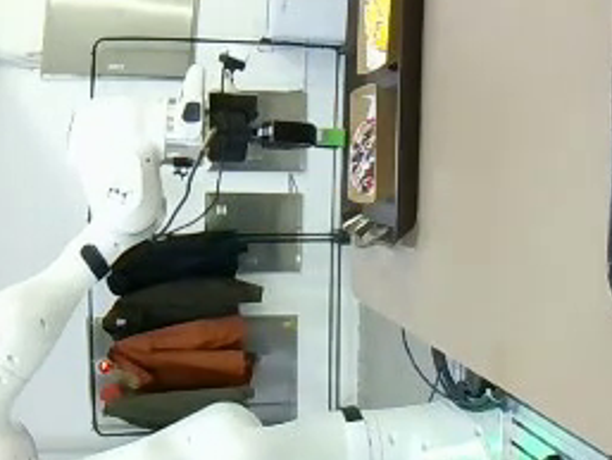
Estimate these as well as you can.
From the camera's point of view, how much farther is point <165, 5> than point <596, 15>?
12.8 feet
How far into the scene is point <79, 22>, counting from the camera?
14.6 feet
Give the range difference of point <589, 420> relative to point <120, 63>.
-12.8 feet
